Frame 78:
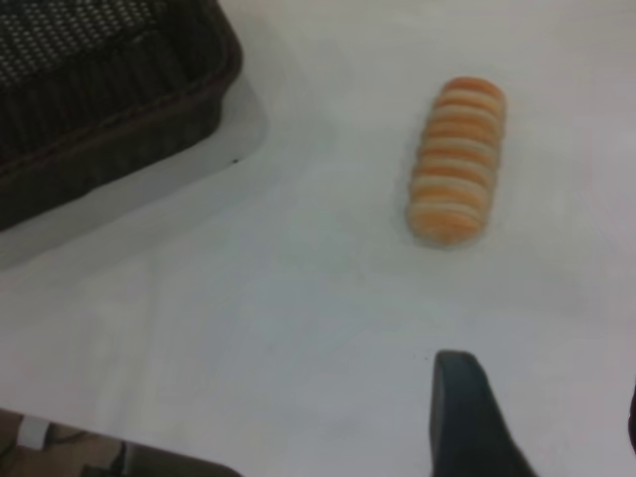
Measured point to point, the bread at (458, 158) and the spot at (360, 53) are 165 millimeters apart.
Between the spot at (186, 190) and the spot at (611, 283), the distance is 342 millimeters.
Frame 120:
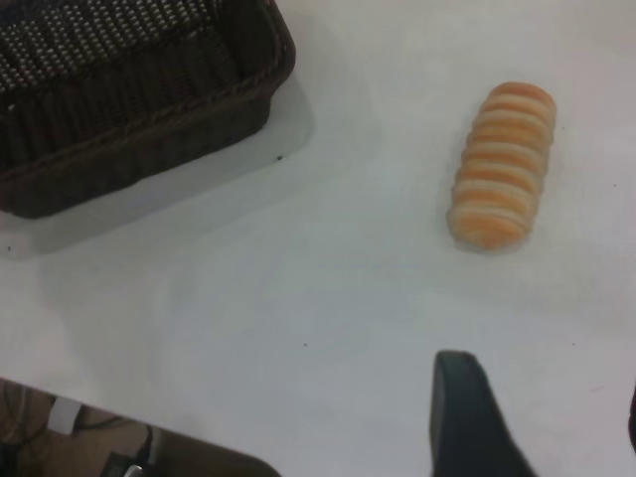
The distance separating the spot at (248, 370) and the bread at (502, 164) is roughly 244 millimeters.
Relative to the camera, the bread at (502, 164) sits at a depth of 457 millimeters.
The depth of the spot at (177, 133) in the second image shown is 482 millimeters.
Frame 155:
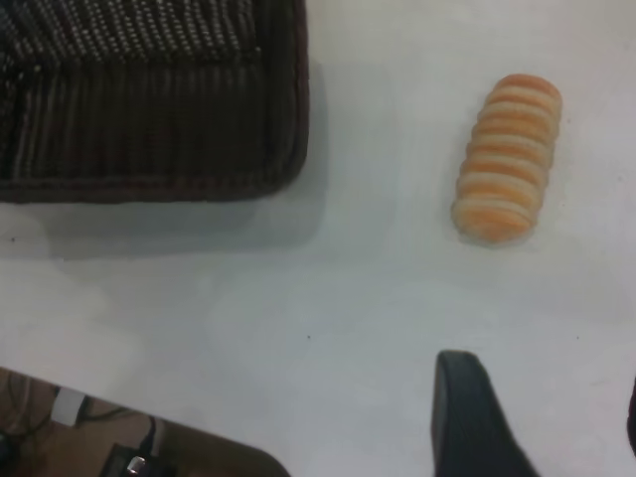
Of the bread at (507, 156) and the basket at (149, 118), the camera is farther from the basket.
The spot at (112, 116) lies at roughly 539 millimeters from the camera.
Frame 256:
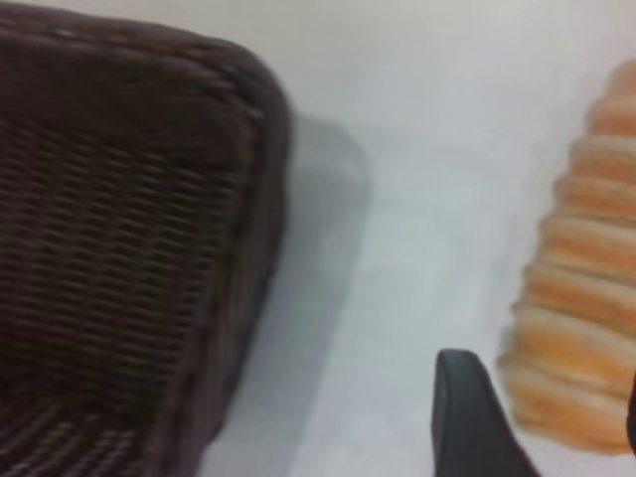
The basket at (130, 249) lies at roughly 306 millimeters from the camera.
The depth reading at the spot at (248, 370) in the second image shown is 448 millimeters.
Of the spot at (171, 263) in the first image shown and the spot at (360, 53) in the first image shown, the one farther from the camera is the spot at (360, 53) in the first image shown.
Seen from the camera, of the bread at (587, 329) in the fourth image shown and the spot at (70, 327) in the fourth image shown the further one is the spot at (70, 327) in the fourth image shown.
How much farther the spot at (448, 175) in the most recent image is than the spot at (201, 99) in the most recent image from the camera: 52 millimeters.
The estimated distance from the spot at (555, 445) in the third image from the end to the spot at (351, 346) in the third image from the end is 150 millimeters.
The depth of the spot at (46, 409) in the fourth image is 293 millimeters.
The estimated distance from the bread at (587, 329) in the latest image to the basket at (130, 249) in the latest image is 211 millimeters.
